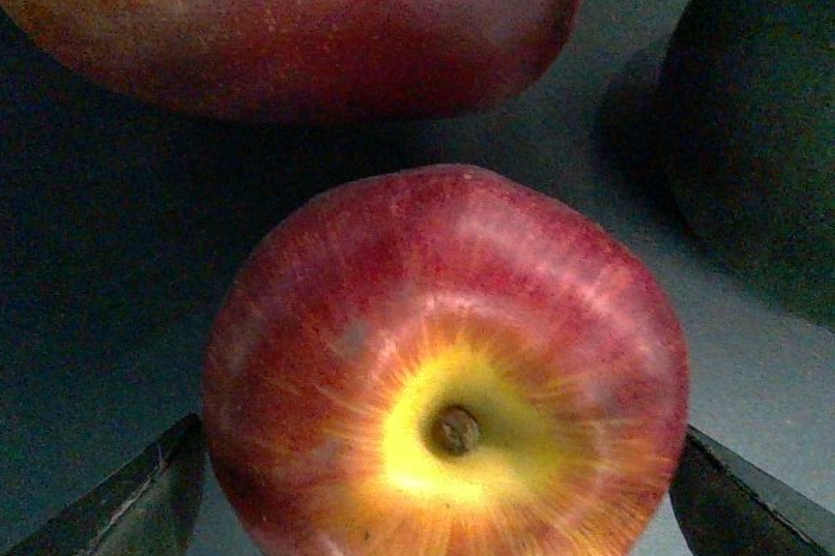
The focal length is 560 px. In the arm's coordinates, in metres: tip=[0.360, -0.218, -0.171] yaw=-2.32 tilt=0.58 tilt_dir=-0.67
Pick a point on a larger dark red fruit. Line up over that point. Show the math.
Larger dark red fruit: at (291, 44)
Spot straight below the gripper: (431, 438)
Offset right in the image: about -0.023 m
Offset up in the image: about 0.062 m
Image right, in the arm's axes = (cos(yaw), sin(yaw)) = (cos(-2.32), sin(-2.32)) = (-0.681, -0.732)
Image up, in the arm's axes = (-sin(yaw), cos(yaw)) = (0.732, -0.681)
Move = offset right * image right + offset up * image up = -0.023 * (-0.681, -0.732) + 0.062 * (0.732, -0.681) = (0.061, -0.025) m
Target = tip + move = (0.360, -0.218) + (0.061, -0.025) = (0.421, -0.243) m
Distance to move = sqrt(0.061^2 + (-0.025)^2) = 0.066 m
Lined up before moving (within 0.02 m)? 0.066 >= 0.02, so no
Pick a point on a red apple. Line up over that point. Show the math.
Red apple: at (444, 393)
Spot straight below the gripper: (431, 438)
Offset right in the image: about 0.001 m
Offset up in the image: about 0.011 m
Image right, in the arm's axes = (cos(yaw), sin(yaw)) = (cos(-2.32), sin(-2.32)) = (-0.681, -0.732)
Image up, in the arm's axes = (-sin(yaw), cos(yaw)) = (0.732, -0.681)
Move = offset right * image right + offset up * image up = 0.001 * (-0.681, -0.732) + 0.011 * (0.732, -0.681) = (0.007, -0.008) m
Target = tip + move = (0.360, -0.218) + (0.007, -0.008) = (0.367, -0.226) m
Distance to move = sqrt(0.007^2 + (-0.008)^2) = 0.011 m
Lined up before moving (within 0.02 m)? 0.011 < 0.02, so yes
